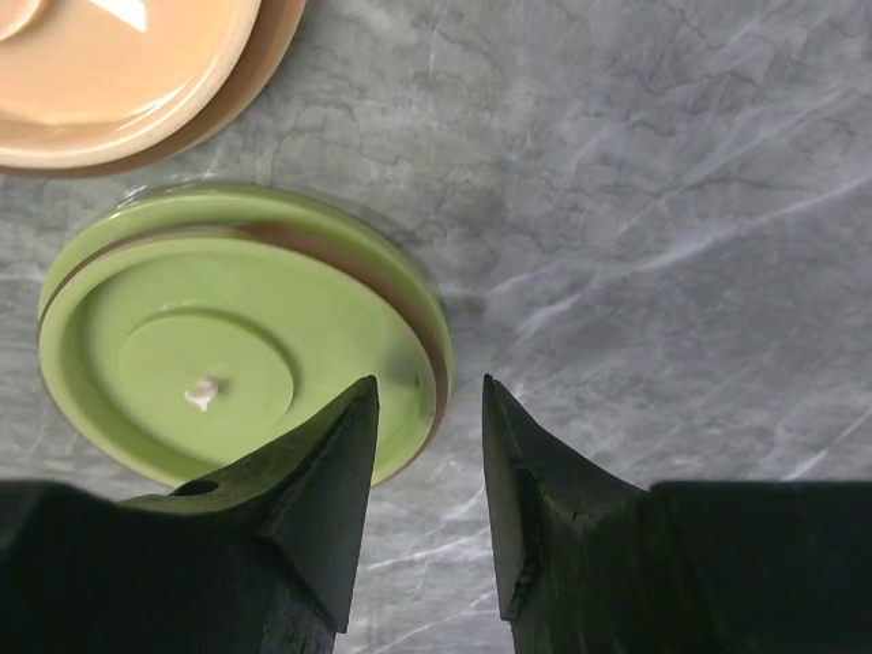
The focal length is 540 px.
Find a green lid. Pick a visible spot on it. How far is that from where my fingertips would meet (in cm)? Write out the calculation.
Where the fingertips would meet: at (426, 391), depth ≈ 14.9 cm
Green lid: at (210, 312), depth ≈ 13.7 cm
Forward = object depth − fingertip depth = 13.7 − 14.9 = -1.2 cm
Right of the fingertips ≈ -5.5 cm
Down from the fingertips ≈ -2.1 cm
Straight-line distance = √(forward² + right² + down²) = √((-1.2)² + (-5.5)² + (-2.1)²) = 6.0 cm
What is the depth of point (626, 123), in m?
0.121
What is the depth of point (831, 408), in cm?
19.0
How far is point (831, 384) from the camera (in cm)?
18.2
